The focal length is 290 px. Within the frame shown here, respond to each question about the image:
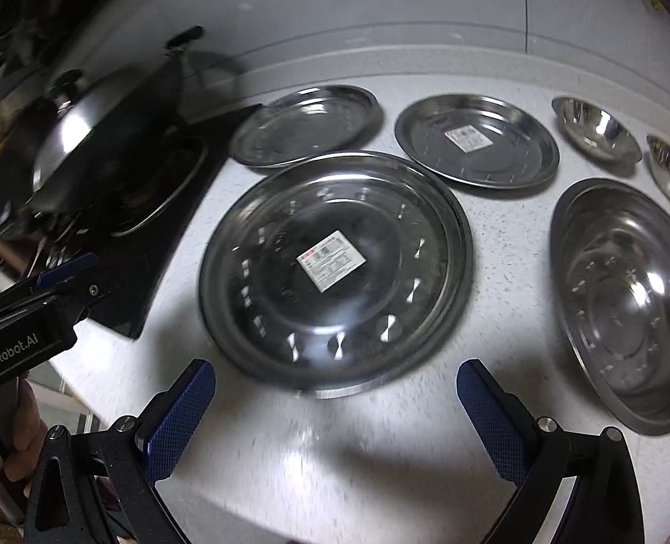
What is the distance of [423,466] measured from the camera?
12.8 cm

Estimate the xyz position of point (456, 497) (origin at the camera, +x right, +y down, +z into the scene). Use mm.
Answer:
(68, 124, 112)

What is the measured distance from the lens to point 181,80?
292mm

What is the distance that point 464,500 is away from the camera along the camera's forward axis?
109 mm

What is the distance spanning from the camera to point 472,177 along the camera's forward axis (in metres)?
0.217

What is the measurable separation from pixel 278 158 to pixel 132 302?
225mm

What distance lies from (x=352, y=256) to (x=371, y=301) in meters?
0.040

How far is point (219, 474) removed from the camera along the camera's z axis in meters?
0.149

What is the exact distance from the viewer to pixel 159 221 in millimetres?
313

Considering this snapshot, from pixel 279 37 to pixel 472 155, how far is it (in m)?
0.378

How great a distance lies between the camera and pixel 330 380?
162 millimetres

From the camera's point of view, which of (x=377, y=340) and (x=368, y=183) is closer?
(x=377, y=340)

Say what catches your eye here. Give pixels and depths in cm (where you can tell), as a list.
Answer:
- stickered large plate [336,269]: 20.9 cm
- deep bowl [630,302]

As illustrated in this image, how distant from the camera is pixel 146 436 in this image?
5.9cm

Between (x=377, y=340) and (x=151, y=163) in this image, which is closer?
(x=377, y=340)

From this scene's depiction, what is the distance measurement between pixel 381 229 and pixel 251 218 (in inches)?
4.69

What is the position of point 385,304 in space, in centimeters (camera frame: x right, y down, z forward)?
(3.3, 2.1, 18.4)

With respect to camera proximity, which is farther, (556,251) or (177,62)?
(177,62)
